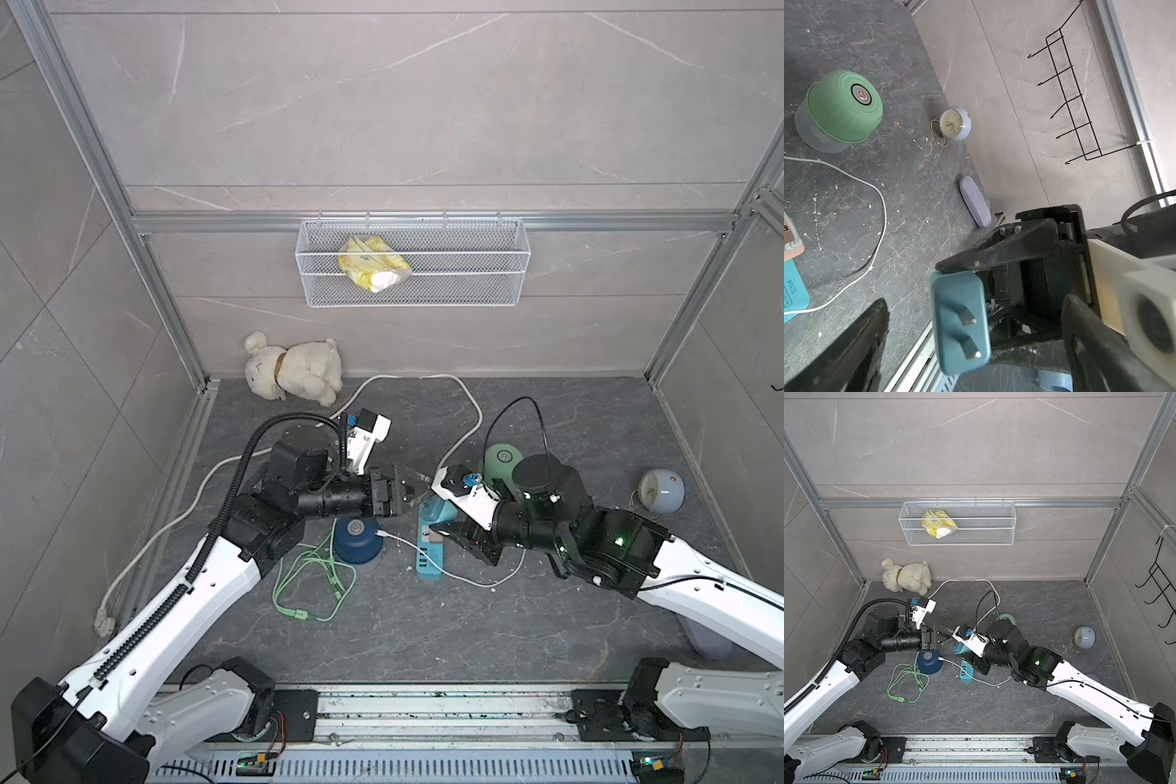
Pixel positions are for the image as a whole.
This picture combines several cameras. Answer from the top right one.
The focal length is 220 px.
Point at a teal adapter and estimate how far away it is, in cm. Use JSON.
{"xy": [960, 322], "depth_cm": 12.0}
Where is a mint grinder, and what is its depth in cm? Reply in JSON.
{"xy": [839, 109], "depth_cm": 28.0}
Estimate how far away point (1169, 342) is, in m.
0.075
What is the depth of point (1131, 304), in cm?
9.2
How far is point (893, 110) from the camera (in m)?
0.499
